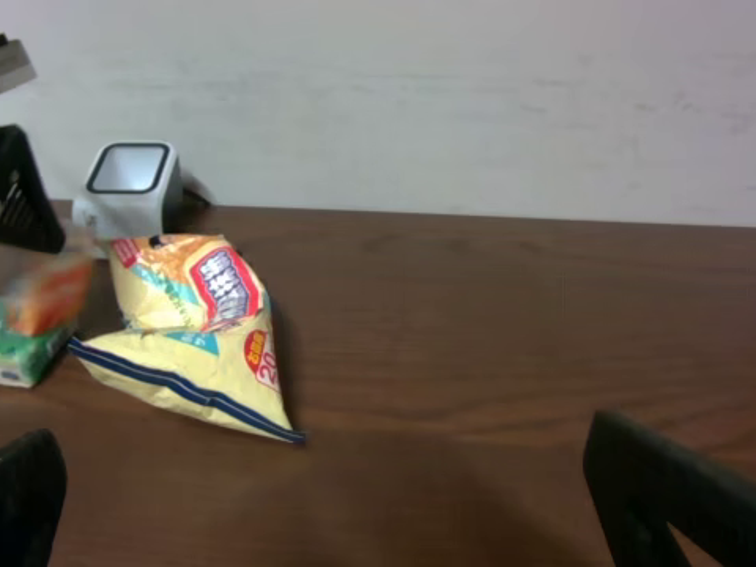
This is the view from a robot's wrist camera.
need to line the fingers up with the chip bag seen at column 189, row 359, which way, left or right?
left
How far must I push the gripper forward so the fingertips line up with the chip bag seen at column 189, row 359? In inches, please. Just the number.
6.4
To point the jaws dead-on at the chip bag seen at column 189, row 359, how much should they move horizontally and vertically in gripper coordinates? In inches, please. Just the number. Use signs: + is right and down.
[-2.7, 3.3]
